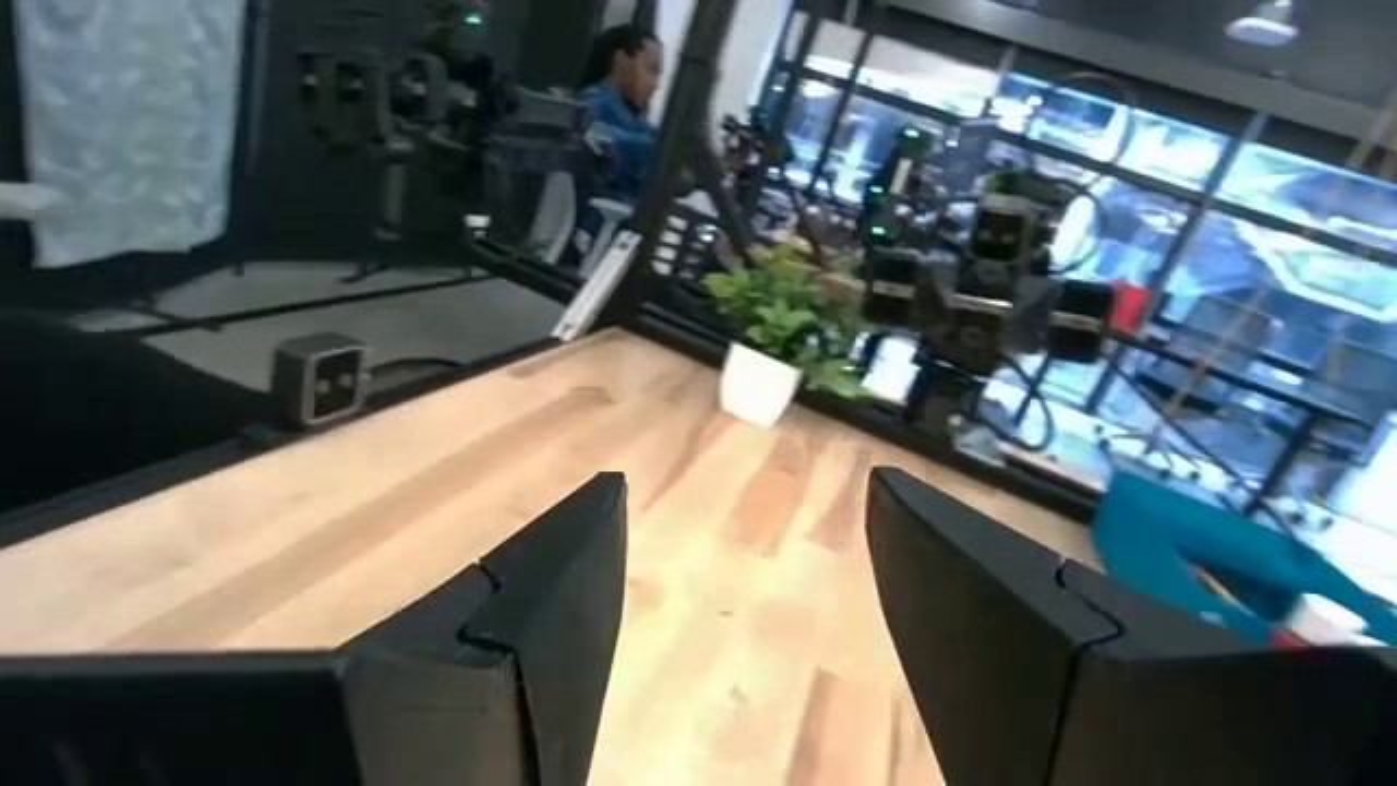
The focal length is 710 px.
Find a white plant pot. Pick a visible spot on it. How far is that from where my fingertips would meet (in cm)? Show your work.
Where the fingertips would meet: at (764, 512), depth ≈ 10.9 cm
White plant pot: at (758, 385), depth ≈ 66.1 cm
Ahead = object depth - fingertip depth = 66.1 - 10.9 = 55.2 cm
Right of the fingertips ≈ 4.8 cm
Down from the fingertips ≈ -2.4 cm
Straight-line distance = √(ahead² + right² + down²) = √(55.2² + 4.8² + (-2.4)²) = 55.5 cm
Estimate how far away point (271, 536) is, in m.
0.337
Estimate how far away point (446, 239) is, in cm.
91.0
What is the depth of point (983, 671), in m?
0.073
